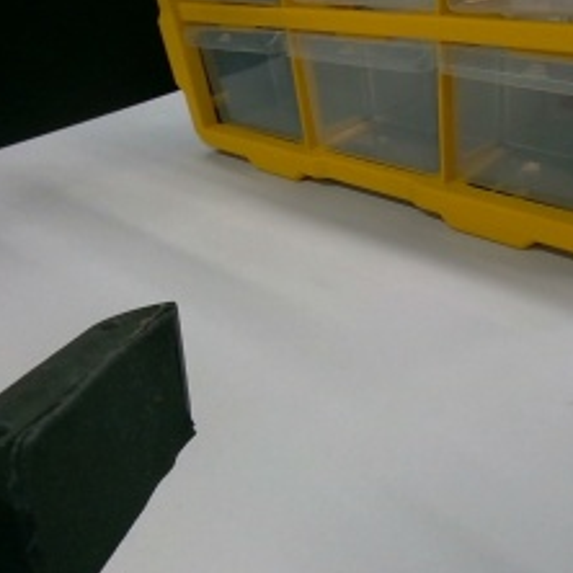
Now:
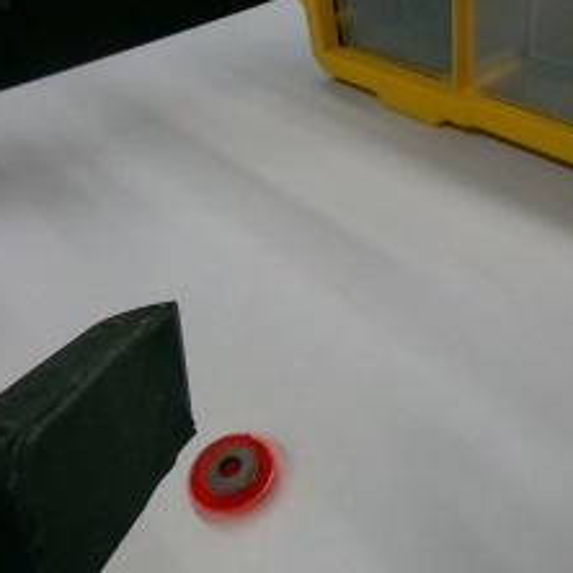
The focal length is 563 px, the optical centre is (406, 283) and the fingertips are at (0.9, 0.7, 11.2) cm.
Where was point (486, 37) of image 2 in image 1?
[331, 107]
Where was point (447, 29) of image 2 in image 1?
[298, 102]
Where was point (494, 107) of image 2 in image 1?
[338, 159]
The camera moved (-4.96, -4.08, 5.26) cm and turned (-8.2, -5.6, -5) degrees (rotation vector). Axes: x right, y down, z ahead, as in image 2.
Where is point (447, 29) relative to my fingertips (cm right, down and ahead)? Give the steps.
In image 1: (298, 102)
Lens distortion: small
Without the rotation = (298, 102) rotated by (8.2, 5.6, 5) degrees = (370, 4)
Shift in x = 370 - 447 = -77 px
Pixels from centre = 370 - 406 = -36 px
Depth = (focal length * move right - pixels from centre * move ahead) / shift = (563 * (-4.96) - (-36) * 5.26) / (-77) = (-2792.48 - (-189.36)) / (-77) = -2603.12 / (-77) = 33.8 cm
Right of the camera = (x - centre x) * depth / focal length = (447 - 406) * 33.8 / 563 = 2.5 cm
Down from the camera = (y - centre y) * depth / focal length = (29 - 283) * 33.8 / 563 = -15.2 cm
From the fingertips = (right, down, depth) - fingertips = (2.5, -15.2, 33.8) - (0.9, 0.7, 11.2) = (1.6, -15.9, 22.6) cm
Between the fingers? no
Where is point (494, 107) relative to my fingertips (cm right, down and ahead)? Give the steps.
In image 1: (338, 159)
Lens distortion: small
Without the rotation = (338, 159) rotated by (8.2, 5.6, 5) degrees = (407, 69)
Shift in x = 407 - 494 = -87 px
Pixels from centre = 407 - 406 = 1 px
Depth = (focal length * move right - pixels from centre * move ahead) / shift = (563 * (-4.96) - 1 * 5.26) / (-87) = (-2792.48 - 5.26) / (-87) = -2797.74 / (-87) = 32.2 cm
Right of the camera = (x - centre x) * depth / focal length = (494 - 406) * 32.2 / 563 = 5.0 cm
Down from the camera = (y - centre y) * depth / focal length = (107 - 283) * 32.2 / 563 = -10.1 cm
From the fingertips = (right, down, depth) - fingertips = (5.0, -10.1, 32.2) - (0.9, 0.7, 11.2) = (4.1, -10.8, 21.0) cm
Between the fingers? no
